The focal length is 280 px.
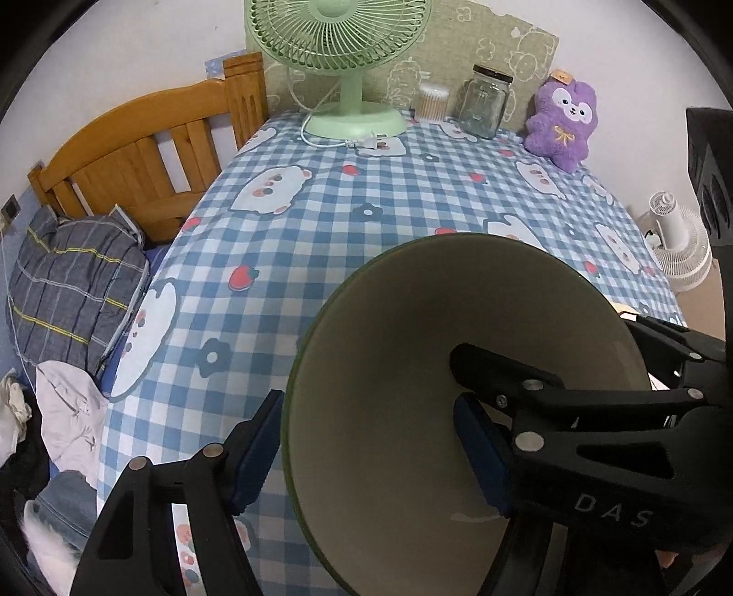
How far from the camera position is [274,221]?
9.48 inches

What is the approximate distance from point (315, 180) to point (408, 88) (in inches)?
13.61

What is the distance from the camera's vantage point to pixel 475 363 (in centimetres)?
10.2

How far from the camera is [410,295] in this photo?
9.4 centimetres

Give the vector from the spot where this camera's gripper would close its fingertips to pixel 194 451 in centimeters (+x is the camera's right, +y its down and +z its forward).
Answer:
(-10.9, 4.6, 0.6)

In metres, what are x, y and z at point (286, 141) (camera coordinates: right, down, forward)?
(-0.121, -0.259, 0.337)

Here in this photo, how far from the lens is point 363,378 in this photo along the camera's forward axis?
8.8 centimetres

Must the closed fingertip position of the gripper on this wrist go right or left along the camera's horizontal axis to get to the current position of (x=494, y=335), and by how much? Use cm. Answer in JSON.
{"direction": "right", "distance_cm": 5.2}

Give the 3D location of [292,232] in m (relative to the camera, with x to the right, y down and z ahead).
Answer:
(-0.068, -0.078, 0.234)

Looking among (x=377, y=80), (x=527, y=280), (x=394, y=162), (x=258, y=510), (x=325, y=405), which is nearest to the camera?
(x=325, y=405)

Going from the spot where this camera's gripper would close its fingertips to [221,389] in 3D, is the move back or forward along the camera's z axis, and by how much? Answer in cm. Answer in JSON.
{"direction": "forward", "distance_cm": 3.0}

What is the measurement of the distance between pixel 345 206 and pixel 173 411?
23.1 centimetres

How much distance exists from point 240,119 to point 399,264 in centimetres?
56.7

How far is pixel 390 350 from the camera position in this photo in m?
0.097

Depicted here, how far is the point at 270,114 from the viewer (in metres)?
0.434

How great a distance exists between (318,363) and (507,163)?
45.4 centimetres

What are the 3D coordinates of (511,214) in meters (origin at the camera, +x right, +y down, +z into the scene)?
(0.162, -0.121, 0.278)

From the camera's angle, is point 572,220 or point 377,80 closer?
point 572,220

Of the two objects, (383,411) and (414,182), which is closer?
(383,411)

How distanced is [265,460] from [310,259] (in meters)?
0.169

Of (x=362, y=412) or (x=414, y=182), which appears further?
(x=414, y=182)

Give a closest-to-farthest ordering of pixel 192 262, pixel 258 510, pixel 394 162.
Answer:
1. pixel 258 510
2. pixel 192 262
3. pixel 394 162

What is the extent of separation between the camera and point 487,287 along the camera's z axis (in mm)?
100

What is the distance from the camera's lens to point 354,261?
0.221m

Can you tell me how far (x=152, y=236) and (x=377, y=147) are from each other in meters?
0.755

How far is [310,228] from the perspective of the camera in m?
0.238

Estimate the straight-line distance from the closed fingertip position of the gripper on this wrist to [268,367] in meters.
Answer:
0.076
